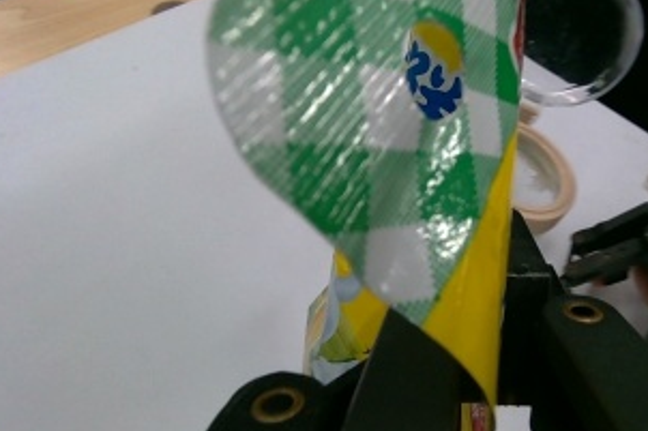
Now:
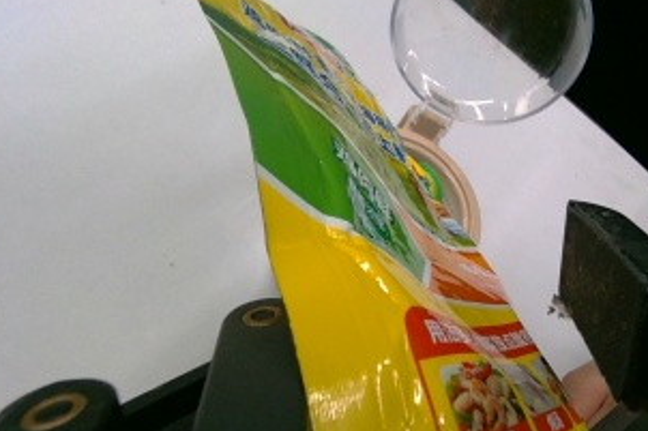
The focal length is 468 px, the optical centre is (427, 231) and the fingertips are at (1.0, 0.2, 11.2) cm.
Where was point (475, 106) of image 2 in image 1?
[564, 94]
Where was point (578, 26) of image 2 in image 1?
[632, 22]
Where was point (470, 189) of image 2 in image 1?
[563, 156]
